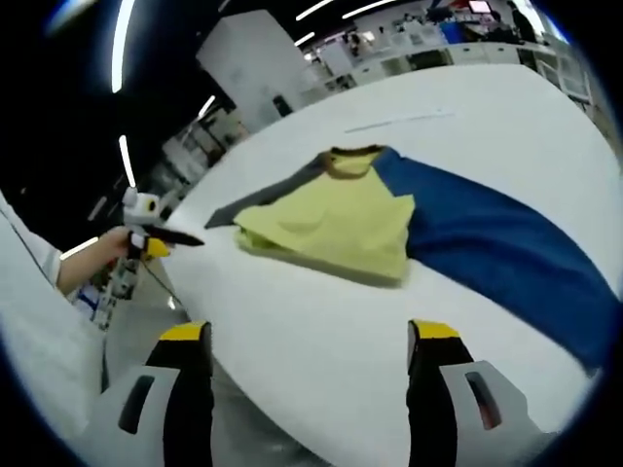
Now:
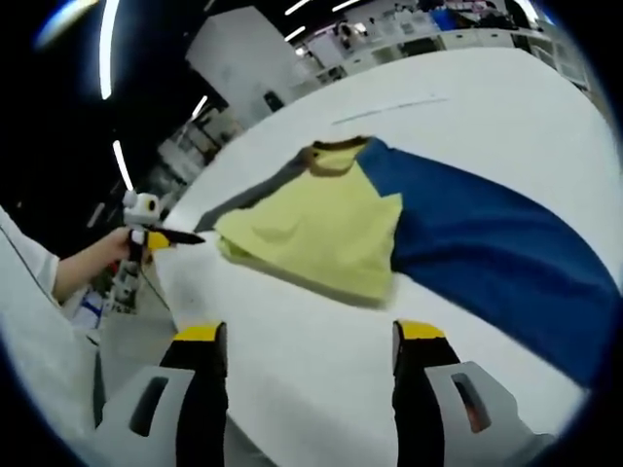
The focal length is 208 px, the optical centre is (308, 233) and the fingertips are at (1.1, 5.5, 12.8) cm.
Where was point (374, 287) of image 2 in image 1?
[392, 269]
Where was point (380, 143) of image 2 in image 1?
[393, 152]
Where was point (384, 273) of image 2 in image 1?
[401, 258]
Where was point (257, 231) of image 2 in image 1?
[282, 224]
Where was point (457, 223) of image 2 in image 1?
[460, 219]
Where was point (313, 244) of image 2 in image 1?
[338, 235]
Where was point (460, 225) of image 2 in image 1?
[464, 221]
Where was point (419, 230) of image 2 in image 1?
[428, 224]
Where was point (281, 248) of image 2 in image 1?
[307, 238]
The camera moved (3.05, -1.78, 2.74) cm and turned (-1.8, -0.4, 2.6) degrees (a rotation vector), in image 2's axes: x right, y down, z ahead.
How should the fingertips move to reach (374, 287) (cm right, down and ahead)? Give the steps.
Match in image 1: (392, 269)
Lens distortion: small
Corrected for the turn = (392, 269) rotated by (1.8, 0.4, -2.6) degrees = (395, 259)
Shift in y = 259 − 287 = -28 px
Pixels from centre = 259 − 233 = 26 px
Depth = (focal length × move down − pixels from centre × move ahead) / shift = (208 × (-1.78) − 26 × 2.74) / (-28) = (-370.24 − 71.24) / (-28) = -441.48 / (-28) = 15.8 cm
Right of the camera ≈ 5.3 cm
Down from the camera ≈ 4.4 cm
Offset = (right, down, depth) − fingertips = (5.3, 4.4, 15.8) − (1.1, 5.5, 12.8) = (4.2, -1.1, 3.0) cm
Between the fingers? no
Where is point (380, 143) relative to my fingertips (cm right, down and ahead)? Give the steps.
Match in image 1: (393, 152)
Lens distortion: too large to triangulate
Depth ≈ 25.9 cm
Right of the camera ≈ 10.0 cm
Down from the camera ≈ -12.6 cm
Offset = (right, down, depth) − fingertips = (10.0, -12.6, 25.9) − (1.1, 5.5, 12.8) = (8.9, -18.1, 13.1) cm
Between the fingers? no
